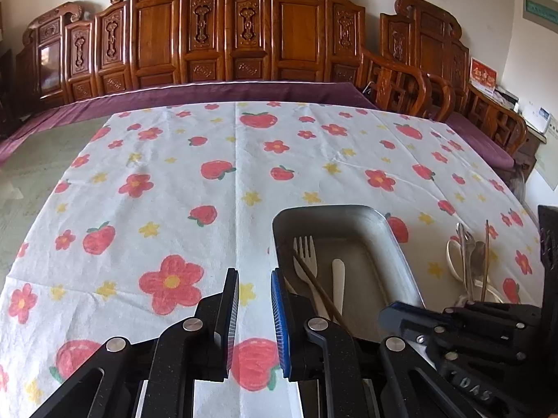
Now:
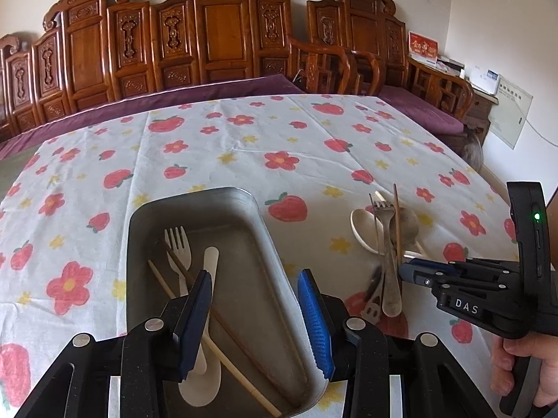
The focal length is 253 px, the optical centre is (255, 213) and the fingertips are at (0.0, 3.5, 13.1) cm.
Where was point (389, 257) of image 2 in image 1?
[470, 287]
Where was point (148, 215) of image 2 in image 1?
[286, 221]
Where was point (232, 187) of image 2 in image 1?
[366, 206]
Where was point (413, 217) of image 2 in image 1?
[486, 252]
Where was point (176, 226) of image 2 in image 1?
[305, 234]
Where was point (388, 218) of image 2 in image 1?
[470, 251]
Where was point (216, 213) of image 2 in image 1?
[341, 226]
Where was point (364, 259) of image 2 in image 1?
[451, 285]
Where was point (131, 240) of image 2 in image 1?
[276, 247]
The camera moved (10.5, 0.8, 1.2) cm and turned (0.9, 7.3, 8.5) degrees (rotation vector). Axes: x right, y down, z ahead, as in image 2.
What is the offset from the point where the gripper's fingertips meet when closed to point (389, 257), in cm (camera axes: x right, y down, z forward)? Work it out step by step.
Match in image 1: (470, 287)
Lens distortion: too large to triangulate
Depth ≈ 23.2 cm
Right of the camera ≈ 13.8 cm
Down from the camera ≈ 4.6 cm
Offset = (right, down, depth) − fingertips = (13.8, 4.6, 23.2) − (0.0, 3.5, 13.1) = (13.8, 1.1, 10.1) cm
Is that point where the fingertips would close? no
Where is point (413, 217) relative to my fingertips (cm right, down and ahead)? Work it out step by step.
Match in image 1: (486, 252)
Lens distortion: too large to triangulate
Depth ≈ 28.2 cm
Right of the camera ≈ 20.5 cm
Down from the camera ≈ 0.5 cm
Offset = (right, down, depth) − fingertips = (20.5, 0.5, 28.2) − (0.0, 3.5, 13.1) = (20.5, -3.0, 15.1) cm
Is that point where the fingertips would close? no
